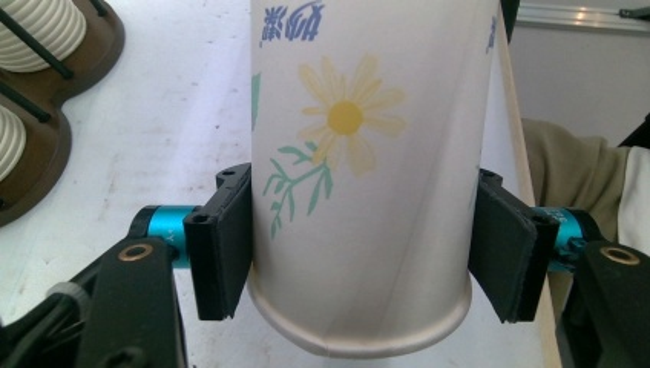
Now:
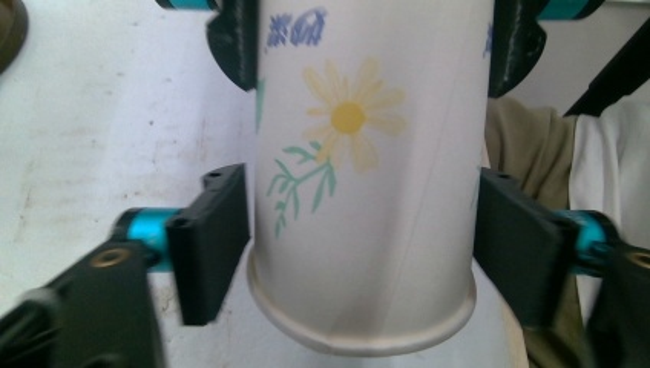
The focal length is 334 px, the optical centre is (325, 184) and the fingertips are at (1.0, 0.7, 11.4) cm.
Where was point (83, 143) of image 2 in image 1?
[159, 141]
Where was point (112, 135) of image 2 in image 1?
[184, 136]
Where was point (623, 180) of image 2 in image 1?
out of view
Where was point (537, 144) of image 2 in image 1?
[584, 172]
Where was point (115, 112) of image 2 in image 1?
[188, 116]
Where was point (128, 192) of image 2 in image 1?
[193, 185]
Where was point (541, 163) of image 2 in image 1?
[588, 191]
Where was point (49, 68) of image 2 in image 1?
[138, 76]
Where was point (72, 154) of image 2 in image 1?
[150, 149]
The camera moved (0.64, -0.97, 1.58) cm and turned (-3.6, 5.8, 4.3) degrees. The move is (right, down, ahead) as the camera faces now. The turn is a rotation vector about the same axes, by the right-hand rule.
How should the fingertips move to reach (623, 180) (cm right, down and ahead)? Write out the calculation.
Same point in image 1: out of view, so can't triangulate
Depth by eye ≈ 25.6 cm
Right of the camera ≈ 23.1 cm
Down from the camera ≈ -0.3 cm
Offset = (right, down, depth) − fingertips = (23.1, -0.3, 25.6) − (1.0, 0.7, 11.4) = (22.1, -1.0, 14.2) cm
Between the fingers? no
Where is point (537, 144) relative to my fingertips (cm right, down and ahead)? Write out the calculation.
Same point in image 1: (584, 172)
Lens distortion: small
With the camera's turn undone = (584, 172) rotated by (3.6, -5.8, -4.3) degrees = (533, 135)
Disparity in y = 135 − 144 = -9 px, too small to triangulate
Depth by eye ≈ 29.7 cm
Right of the camera ≈ 19.1 cm
Down from the camera ≈ -3.5 cm
Offset = (right, down, depth) − fingertips = (19.1, -3.5, 29.7) − (1.0, 0.7, 11.4) = (18.1, -4.2, 18.3) cm
Between the fingers? no
